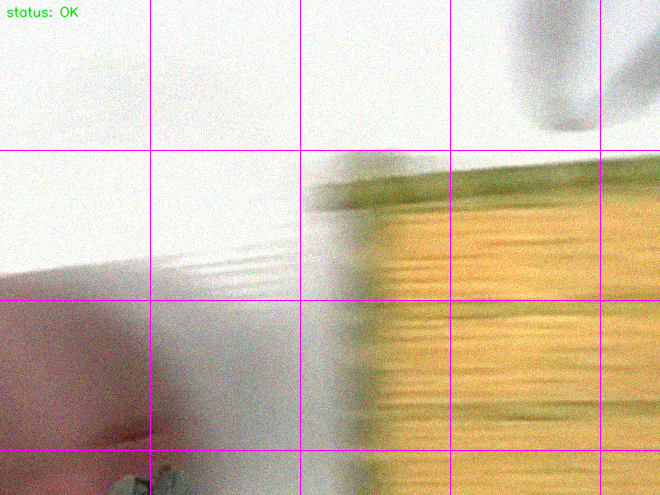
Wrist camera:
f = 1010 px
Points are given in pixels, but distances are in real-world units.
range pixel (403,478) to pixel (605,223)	4 in
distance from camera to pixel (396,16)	14 in
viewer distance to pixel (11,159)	14 in
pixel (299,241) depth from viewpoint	14 in
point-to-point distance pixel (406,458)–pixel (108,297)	5 in
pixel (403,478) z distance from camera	13 in
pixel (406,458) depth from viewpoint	13 in
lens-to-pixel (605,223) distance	13 in
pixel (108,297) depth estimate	14 in
